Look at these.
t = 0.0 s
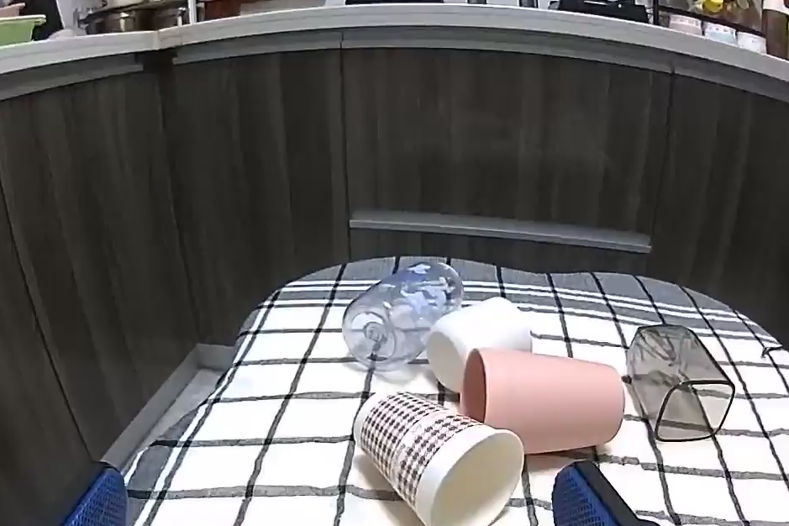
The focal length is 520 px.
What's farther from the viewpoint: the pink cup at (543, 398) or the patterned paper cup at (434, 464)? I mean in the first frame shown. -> pink cup
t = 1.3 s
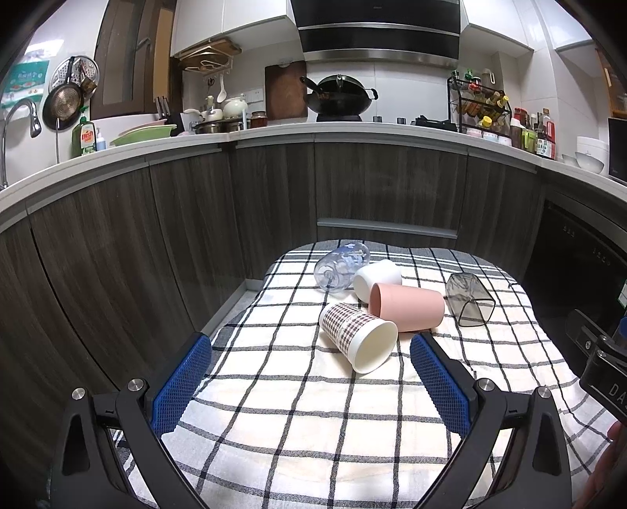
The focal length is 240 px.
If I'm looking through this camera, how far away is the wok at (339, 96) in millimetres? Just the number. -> 841
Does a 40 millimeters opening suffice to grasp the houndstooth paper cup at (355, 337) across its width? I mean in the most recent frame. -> No.
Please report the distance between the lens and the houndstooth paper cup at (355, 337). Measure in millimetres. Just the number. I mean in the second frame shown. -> 256
